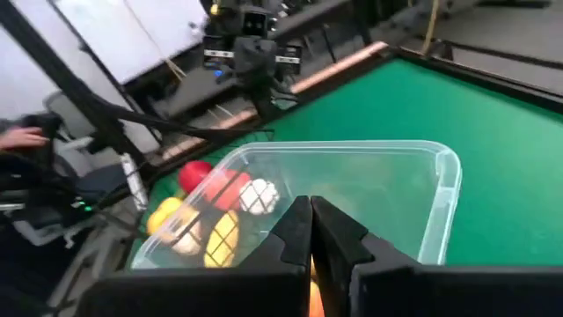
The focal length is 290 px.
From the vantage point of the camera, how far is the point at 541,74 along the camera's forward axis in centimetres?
171.2

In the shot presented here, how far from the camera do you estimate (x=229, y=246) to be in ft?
1.182

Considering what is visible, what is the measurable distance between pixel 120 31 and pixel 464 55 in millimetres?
3403

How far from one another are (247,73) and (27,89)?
3.530m

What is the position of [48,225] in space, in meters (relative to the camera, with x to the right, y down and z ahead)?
(-1.658, 0.460, 1.983)

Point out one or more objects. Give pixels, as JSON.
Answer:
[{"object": "clear bin", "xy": [441, 202]}]

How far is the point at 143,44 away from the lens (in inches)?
126.62

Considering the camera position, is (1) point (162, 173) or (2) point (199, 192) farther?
(1) point (162, 173)

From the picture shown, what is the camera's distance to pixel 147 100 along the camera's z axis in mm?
3525

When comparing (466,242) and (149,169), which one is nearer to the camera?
(466,242)

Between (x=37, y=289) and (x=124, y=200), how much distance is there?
2.139m

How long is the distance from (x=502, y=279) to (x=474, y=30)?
319.5 centimetres

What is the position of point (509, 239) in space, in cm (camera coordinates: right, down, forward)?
(22.7, 8.1, 28.6)

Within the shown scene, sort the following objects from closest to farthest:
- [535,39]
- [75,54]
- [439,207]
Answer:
1. [439,207]
2. [535,39]
3. [75,54]

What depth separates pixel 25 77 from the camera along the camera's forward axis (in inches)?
112.70

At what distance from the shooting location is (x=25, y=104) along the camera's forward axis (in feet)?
9.242

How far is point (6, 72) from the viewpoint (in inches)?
107.84

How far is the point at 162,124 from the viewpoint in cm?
72.4
